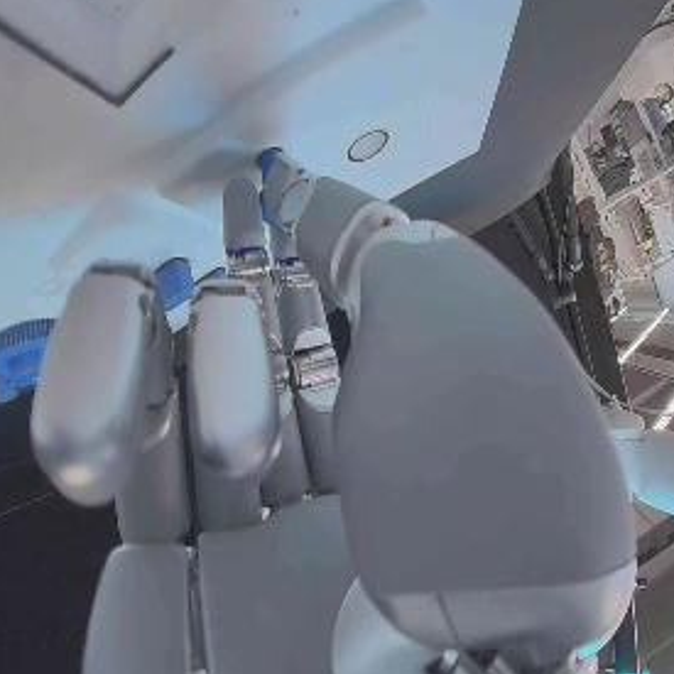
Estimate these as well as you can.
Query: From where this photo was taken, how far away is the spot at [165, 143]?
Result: 99 mm
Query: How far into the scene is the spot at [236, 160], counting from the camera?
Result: 123 mm
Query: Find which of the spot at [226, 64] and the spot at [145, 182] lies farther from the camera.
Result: the spot at [145, 182]
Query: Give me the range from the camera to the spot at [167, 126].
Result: 93 mm
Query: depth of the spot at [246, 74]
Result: 87 mm
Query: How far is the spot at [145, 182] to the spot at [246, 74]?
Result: 54 mm
